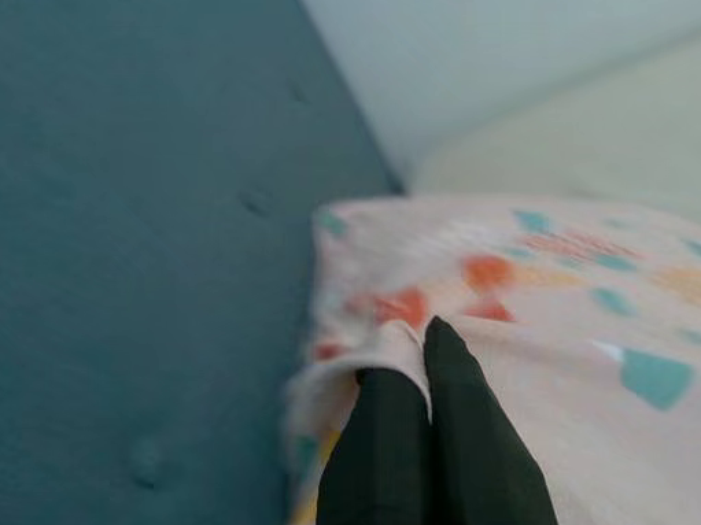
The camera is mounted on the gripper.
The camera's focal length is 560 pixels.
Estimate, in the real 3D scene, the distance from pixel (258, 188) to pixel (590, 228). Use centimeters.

roughly 26.8 cm

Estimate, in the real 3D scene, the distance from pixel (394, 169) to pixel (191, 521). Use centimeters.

roughly 67.1 cm

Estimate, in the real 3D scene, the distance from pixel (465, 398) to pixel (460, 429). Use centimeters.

roughly 0.6 cm

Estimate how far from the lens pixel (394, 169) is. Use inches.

roughly 34.5 in

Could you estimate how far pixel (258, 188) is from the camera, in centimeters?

roughly 47.4 cm

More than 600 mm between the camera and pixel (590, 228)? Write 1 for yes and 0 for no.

0

